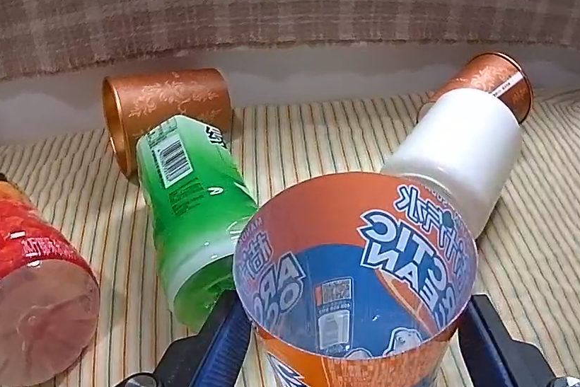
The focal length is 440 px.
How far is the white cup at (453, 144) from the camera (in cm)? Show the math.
Real size: about 6.6 cm
Opposite edges: (419, 121), (505, 181)
Size in the image = sqrt((505 - 419)^2 + (181 - 121)^2) = 105 px
Depth = focal length * real size / size in the image = 440 * 6.6 / 105 = 27.7 cm
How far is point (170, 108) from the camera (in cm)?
27.5
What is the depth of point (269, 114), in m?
0.364
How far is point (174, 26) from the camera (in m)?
0.293
